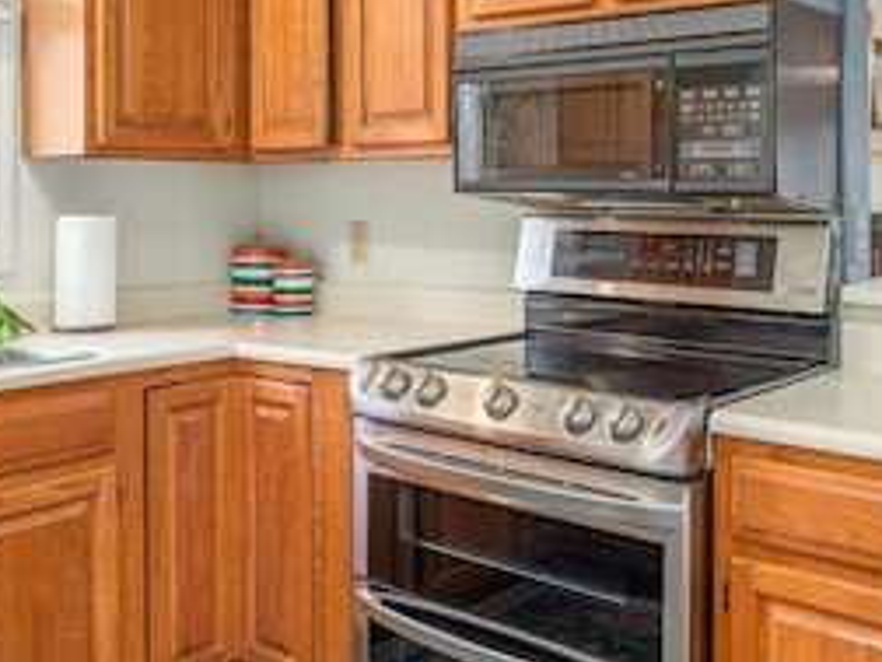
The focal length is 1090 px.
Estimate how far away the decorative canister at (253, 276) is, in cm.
322.3
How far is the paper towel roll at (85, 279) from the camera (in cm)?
282.0
